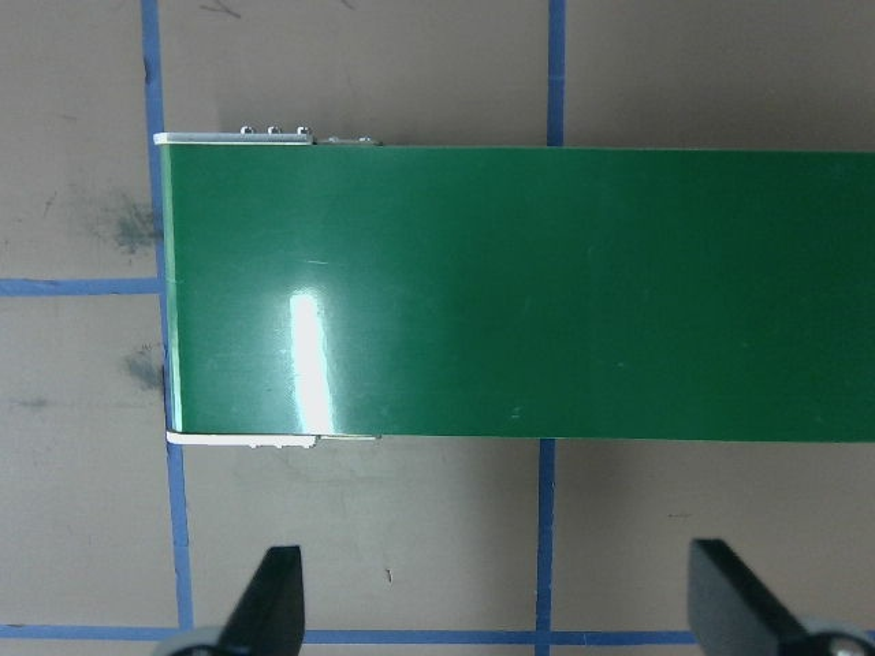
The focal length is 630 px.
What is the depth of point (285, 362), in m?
0.331
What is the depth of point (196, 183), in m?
0.320
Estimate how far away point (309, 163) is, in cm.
31.9
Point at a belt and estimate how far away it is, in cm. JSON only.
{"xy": [520, 294], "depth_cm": 32.6}
